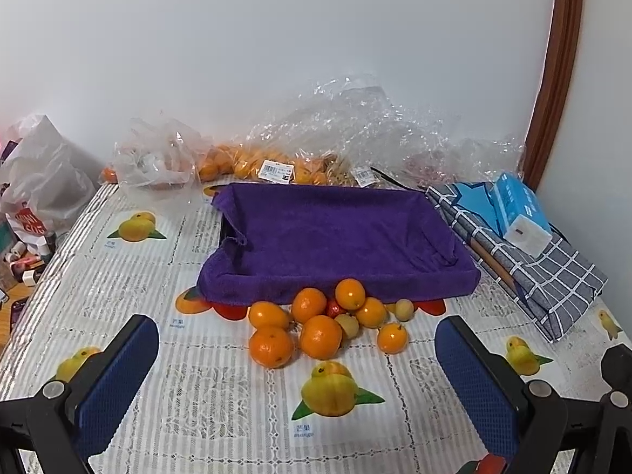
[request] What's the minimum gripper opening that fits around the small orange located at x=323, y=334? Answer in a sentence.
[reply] To grasp the small orange located at x=323, y=334, the gripper must open about 1.5 inches.
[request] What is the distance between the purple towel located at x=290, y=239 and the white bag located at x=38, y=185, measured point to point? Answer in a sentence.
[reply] The distance of the purple towel located at x=290, y=239 from the white bag located at x=38, y=185 is about 18.9 inches.
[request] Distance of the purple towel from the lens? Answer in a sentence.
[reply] The depth of the purple towel is 18.1 inches.
